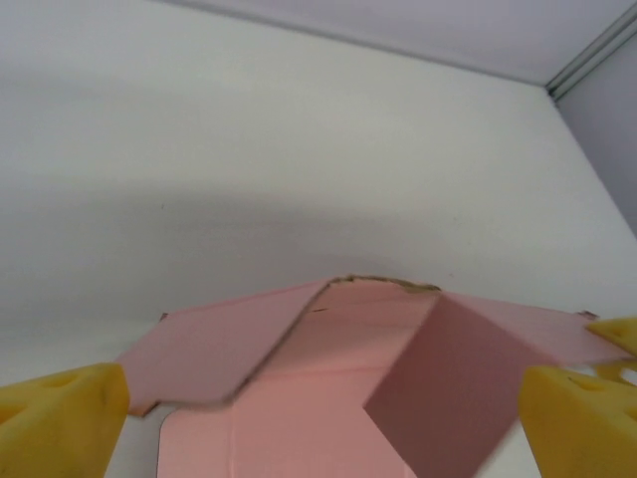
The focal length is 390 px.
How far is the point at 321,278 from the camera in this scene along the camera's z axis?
0.33 m

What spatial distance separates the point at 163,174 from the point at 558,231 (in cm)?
48.1

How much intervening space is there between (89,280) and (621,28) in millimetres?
846

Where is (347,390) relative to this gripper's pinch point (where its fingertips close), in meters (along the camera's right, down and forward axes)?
(0.023, 0.079, 0.200)

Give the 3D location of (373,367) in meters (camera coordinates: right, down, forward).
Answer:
(0.046, 0.102, 0.309)

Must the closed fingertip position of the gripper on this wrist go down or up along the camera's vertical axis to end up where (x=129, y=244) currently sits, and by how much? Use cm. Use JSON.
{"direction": "up", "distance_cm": 3.1}

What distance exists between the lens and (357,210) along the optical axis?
1.260 ft

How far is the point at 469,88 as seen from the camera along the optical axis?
23.22 inches

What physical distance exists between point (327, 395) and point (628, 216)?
638 millimetres

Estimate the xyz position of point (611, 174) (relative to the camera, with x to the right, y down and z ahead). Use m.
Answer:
(0.510, -0.111, 0.665)

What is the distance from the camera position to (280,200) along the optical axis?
35.2cm

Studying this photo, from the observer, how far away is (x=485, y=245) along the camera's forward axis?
43.5 cm

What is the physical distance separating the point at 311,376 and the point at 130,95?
28.5cm

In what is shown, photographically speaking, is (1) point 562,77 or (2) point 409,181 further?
(1) point 562,77

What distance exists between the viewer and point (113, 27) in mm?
373

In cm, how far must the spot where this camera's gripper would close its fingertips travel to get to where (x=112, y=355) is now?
20.4

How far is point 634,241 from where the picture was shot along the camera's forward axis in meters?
0.57

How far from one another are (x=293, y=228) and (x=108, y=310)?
0.515 ft

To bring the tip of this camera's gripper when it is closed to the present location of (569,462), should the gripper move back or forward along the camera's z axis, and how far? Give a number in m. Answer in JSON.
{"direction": "back", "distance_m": 0.018}

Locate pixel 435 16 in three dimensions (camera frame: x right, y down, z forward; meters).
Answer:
(0.171, -0.317, 0.551)

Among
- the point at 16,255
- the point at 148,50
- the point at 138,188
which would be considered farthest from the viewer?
the point at 148,50

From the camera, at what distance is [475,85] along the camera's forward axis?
602mm

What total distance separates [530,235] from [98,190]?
0.47 m

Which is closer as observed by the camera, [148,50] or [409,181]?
[148,50]

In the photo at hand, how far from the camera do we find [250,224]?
329 mm

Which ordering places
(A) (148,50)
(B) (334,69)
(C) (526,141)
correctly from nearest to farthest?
(A) (148,50), (B) (334,69), (C) (526,141)

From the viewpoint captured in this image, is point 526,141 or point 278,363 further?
point 526,141
